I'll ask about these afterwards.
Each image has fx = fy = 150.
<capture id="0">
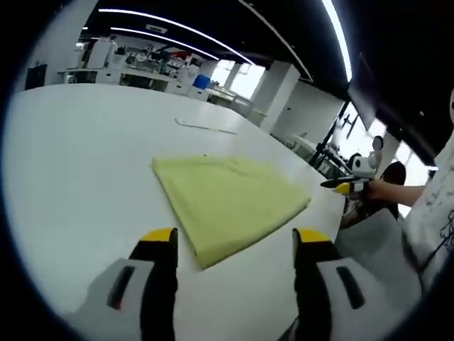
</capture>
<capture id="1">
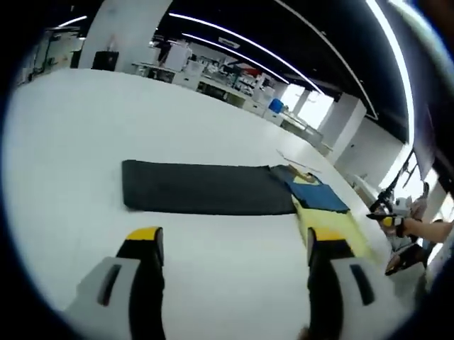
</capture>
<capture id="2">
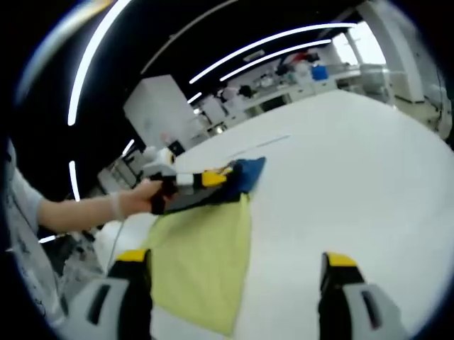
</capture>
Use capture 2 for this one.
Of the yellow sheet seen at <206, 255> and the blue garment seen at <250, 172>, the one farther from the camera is the blue garment.
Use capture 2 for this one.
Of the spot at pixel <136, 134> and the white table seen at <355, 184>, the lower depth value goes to the white table seen at <355, 184>.
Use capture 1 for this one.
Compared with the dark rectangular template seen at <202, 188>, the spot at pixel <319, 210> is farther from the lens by 0.10 metres.
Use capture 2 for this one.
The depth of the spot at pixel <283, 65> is 4.21 metres.
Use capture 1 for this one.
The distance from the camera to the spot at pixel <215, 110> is 0.66 metres.
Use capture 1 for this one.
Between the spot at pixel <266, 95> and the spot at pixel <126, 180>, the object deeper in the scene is the spot at pixel <266, 95>.
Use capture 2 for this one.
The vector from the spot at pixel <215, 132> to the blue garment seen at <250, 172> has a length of 3.27 metres.
